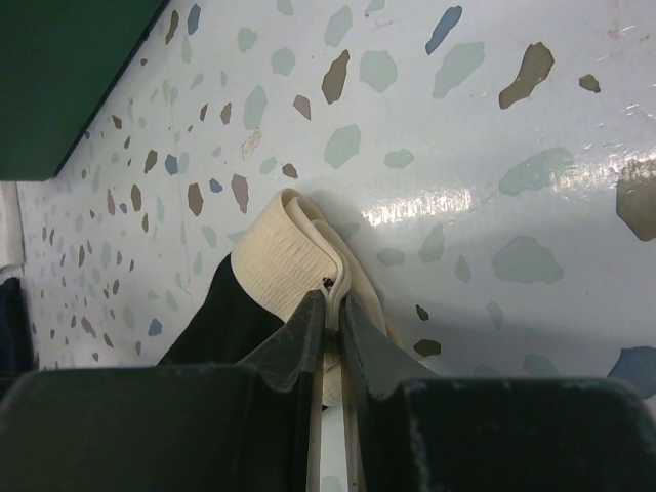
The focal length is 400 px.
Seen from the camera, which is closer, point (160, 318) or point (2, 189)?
point (160, 318)

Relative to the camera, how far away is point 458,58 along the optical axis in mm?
131

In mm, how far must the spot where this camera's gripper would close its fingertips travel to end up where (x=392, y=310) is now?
23

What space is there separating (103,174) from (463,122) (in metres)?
0.279

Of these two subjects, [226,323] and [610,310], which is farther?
[226,323]

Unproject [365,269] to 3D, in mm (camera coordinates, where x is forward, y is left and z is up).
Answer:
(158, -11, -7)

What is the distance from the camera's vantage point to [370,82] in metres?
0.152

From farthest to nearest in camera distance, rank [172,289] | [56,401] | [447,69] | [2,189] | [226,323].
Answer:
[2,189] → [172,289] → [226,323] → [447,69] → [56,401]

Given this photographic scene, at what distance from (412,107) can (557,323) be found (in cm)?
8.5

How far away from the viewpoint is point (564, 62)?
0.368 feet

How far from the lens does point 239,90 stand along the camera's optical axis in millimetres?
200

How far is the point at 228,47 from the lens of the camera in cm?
20.4

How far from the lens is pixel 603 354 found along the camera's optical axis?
110 millimetres

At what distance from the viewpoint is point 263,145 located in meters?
0.191

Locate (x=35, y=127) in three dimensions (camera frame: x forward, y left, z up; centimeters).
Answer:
(29.1, 22.0, 9.1)

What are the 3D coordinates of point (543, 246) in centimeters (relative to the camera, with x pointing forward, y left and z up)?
(11.8, -6.1, 0.2)

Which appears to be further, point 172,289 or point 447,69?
point 172,289

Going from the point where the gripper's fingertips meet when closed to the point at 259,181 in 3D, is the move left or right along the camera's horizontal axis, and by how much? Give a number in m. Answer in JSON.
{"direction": "left", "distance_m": 0.035}

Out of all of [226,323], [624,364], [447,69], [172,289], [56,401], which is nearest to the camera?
[56,401]

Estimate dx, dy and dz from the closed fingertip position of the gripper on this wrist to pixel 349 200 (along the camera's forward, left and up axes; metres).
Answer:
(0.012, -0.007, 0.039)

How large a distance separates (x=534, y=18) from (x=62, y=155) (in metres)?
0.362

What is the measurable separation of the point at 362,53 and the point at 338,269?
8.3 centimetres

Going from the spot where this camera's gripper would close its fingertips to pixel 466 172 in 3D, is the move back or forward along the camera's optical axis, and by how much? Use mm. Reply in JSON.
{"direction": "back", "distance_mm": 18}

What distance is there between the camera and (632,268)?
0.105 m

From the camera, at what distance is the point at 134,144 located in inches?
10.64
